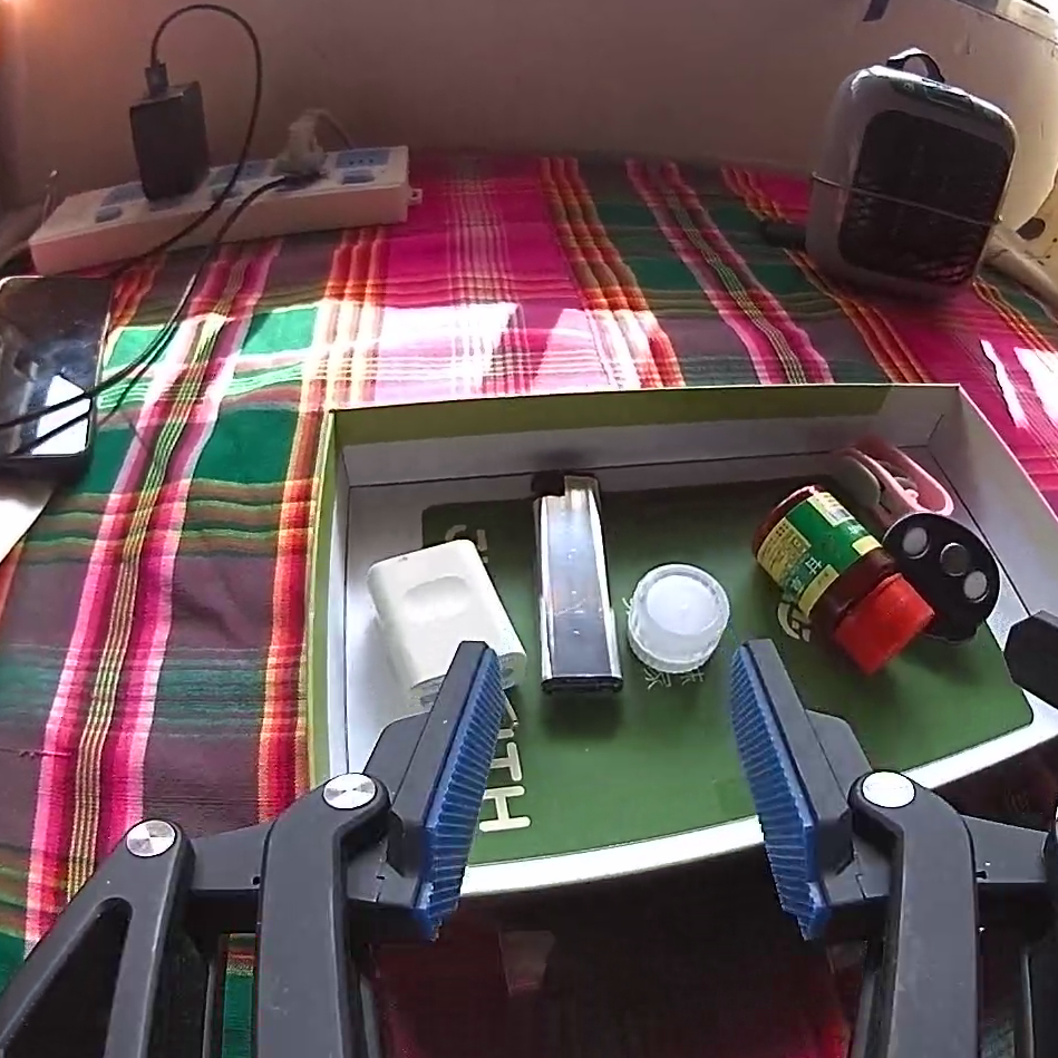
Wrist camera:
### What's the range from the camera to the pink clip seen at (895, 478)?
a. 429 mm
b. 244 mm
b. 244 mm

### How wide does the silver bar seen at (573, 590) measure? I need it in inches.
0.8 in.

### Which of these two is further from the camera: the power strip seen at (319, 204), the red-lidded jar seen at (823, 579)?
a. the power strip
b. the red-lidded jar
a. the power strip

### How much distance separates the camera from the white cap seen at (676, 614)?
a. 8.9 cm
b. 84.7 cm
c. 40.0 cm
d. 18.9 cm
d. 18.9 cm

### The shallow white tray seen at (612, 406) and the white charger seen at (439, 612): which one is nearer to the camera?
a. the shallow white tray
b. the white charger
b. the white charger

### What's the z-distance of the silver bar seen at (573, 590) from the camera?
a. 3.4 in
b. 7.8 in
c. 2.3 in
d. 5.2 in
b. 7.8 in

